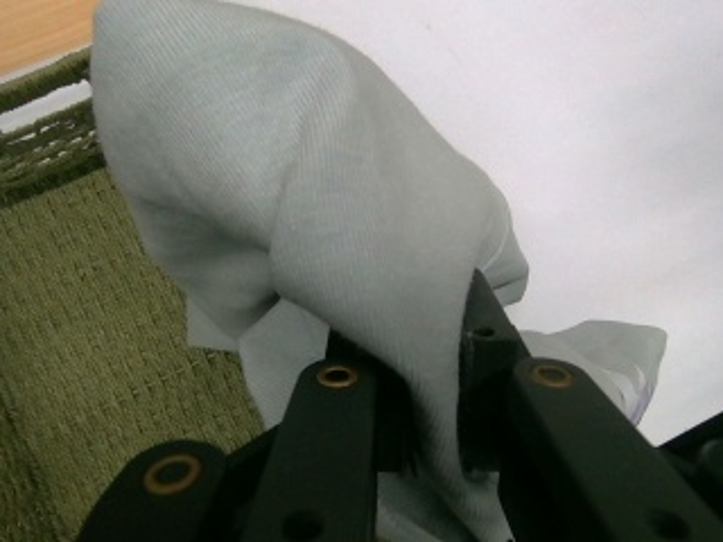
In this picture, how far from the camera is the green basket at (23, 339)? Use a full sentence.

In this image, the depth of the green basket at (23, 339) is roughly 37.2 centimetres.

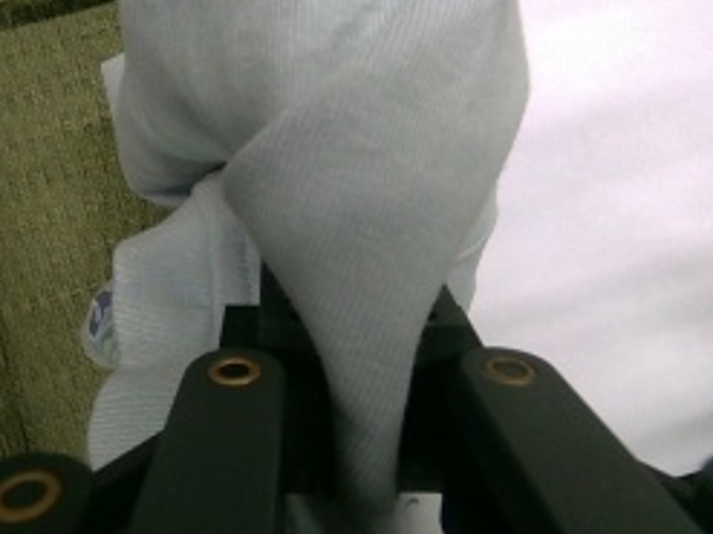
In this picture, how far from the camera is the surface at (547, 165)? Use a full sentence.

In this image, the depth of the surface at (547, 165) is roughly 42.4 centimetres.

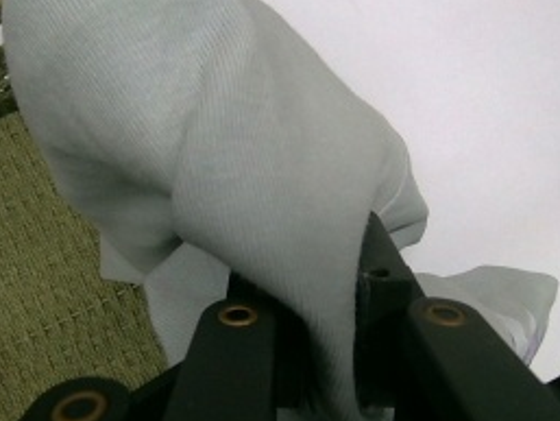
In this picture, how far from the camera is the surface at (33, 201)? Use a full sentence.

In this image, the depth of the surface at (33, 201) is roughly 37.3 centimetres.

